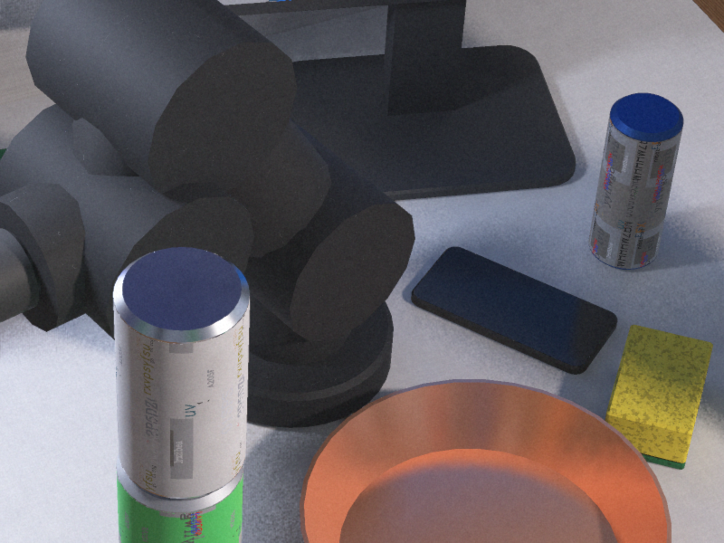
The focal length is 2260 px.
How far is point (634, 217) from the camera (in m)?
1.65
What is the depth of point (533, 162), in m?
1.76
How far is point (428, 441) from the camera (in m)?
1.54
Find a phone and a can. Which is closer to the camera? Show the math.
Phone: at (515, 309), depth ≈ 164.0 cm
Can: at (181, 371), depth ≈ 108.6 cm
Comparison: 108.6 < 164.0
Closer to the camera: can
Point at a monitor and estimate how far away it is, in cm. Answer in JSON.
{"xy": [430, 106], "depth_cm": 178.9}
